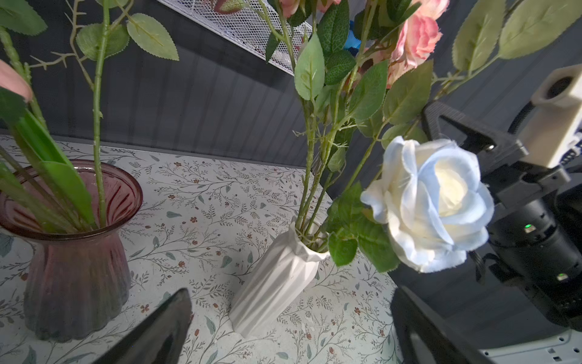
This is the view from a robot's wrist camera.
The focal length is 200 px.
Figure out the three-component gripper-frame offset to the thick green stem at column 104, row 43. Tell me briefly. Travel 185 millimetres left, 113 millimetres up and 182 millimetres forward.
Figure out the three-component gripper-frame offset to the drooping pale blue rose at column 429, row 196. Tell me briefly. Travel 77 millimetres right, 31 millimetres up and 35 millimetres forward.
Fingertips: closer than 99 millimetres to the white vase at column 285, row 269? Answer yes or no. No
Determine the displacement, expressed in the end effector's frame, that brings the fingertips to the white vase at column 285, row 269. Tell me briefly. Move 5 millimetres left, 139 millimetres down and 140 millimetres forward.
